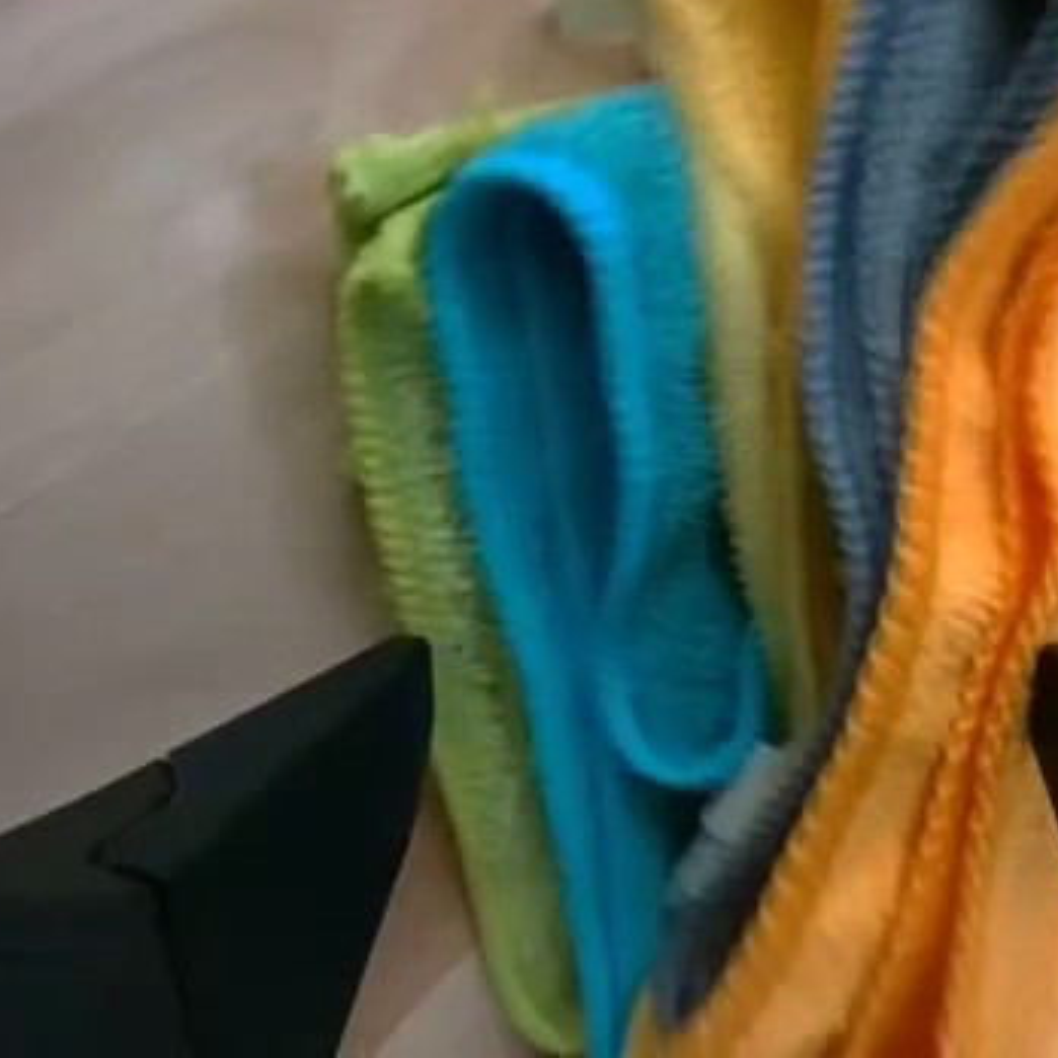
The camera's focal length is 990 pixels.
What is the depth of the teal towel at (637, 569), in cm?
12.0
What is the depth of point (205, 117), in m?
0.10
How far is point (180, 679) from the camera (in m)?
0.11
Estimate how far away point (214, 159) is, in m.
0.10
